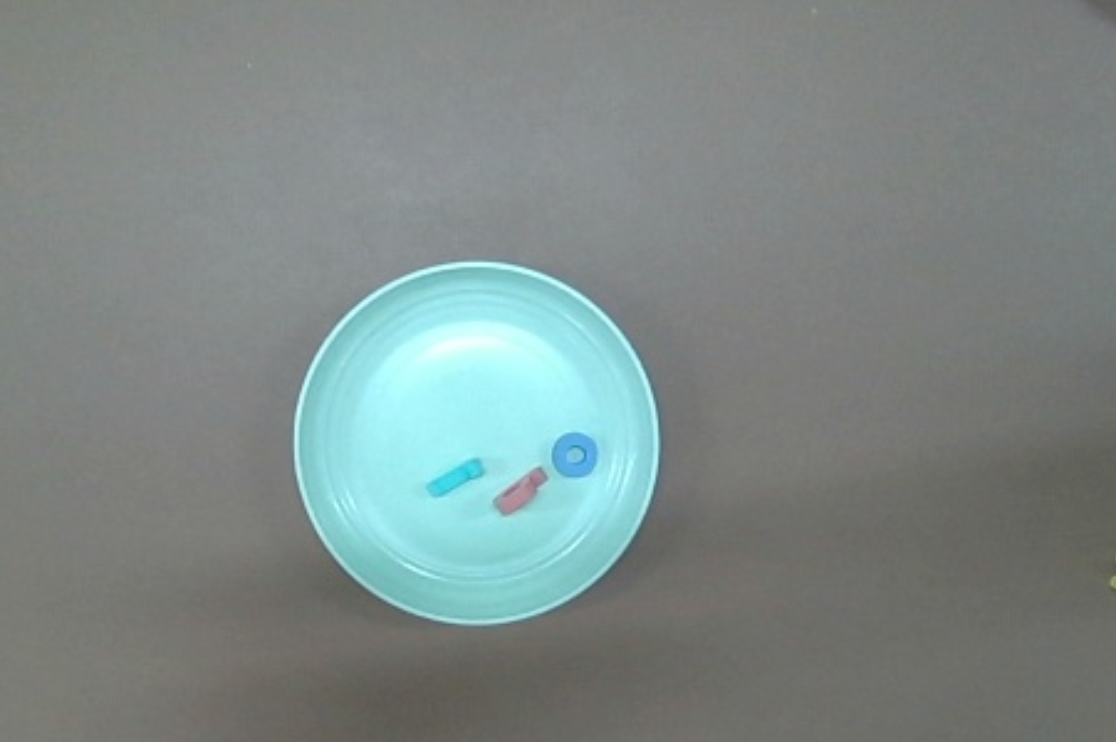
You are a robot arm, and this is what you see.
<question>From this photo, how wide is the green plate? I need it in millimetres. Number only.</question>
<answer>196</answer>
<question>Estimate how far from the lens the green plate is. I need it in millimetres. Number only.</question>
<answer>531</answer>
